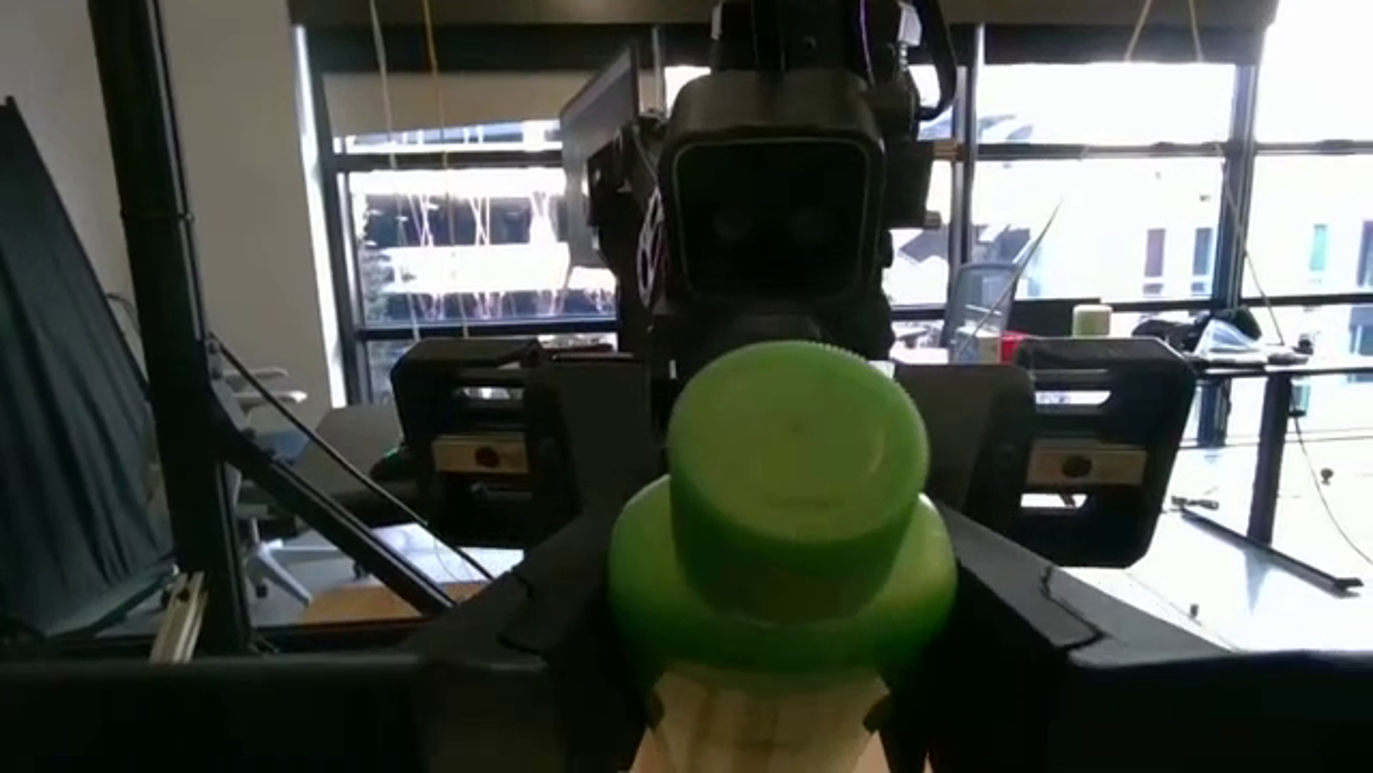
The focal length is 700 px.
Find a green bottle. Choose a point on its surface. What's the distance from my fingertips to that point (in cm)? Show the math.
Where the fingertips would meet: at (768, 503), depth ≈ 10.9 cm
Green bottle: at (784, 570), depth ≈ 6.1 cm
Ahead = object depth - fingertip depth = 6.1 - 10.9 = -4.8 cm
Right of the fingertips ≈ -0.3 cm
Down from the fingertips ≈ -0.2 cm
Total distance = √(ahead² + right² + down²) = √((-4.8)² + (-0.3)² + (-0.2)²) = 4.8 cm
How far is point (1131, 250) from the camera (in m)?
3.528
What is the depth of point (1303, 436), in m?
3.281
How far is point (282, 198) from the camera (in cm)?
296.2
